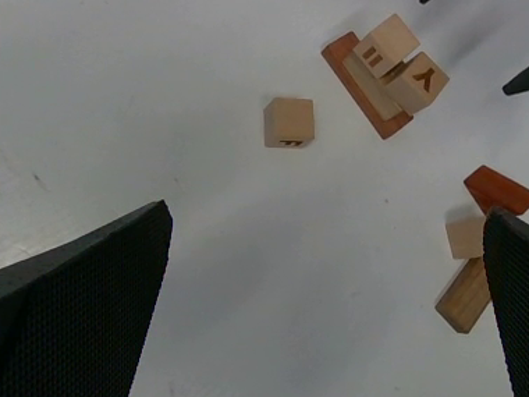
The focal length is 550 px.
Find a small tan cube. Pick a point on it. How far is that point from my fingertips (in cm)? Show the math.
Where the fingertips would meet: pixel (322, 216), depth ~ 14.9 cm
Small tan cube: pixel (288, 120), depth ~ 39.3 cm
Ahead = object depth - fingertip depth = 39.3 - 14.9 = 24.4 cm
Right of the fingertips ~ -3.4 cm
Down from the fingertips ~ -4.0 cm
Distance = sqrt(ahead**2 + right**2 + down**2) = sqrt(24.4**2 + (-3.4)**2 + (-4.0)**2) = 25.0 cm
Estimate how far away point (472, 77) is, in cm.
50.9
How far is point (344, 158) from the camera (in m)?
0.436
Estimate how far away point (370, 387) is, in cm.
40.0
